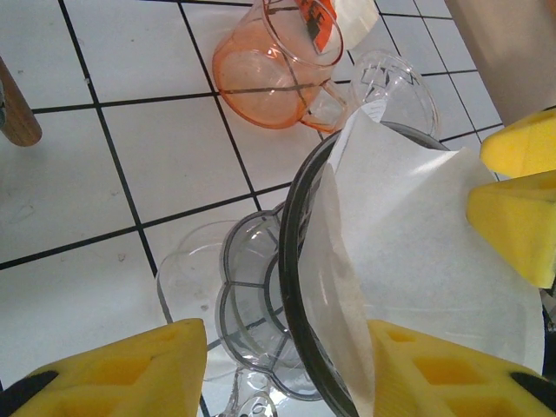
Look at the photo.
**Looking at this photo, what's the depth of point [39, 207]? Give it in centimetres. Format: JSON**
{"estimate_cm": 23}

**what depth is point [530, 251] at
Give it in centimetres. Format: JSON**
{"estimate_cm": 11}

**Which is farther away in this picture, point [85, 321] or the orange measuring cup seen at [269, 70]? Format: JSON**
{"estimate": "orange measuring cup seen at [269, 70]"}

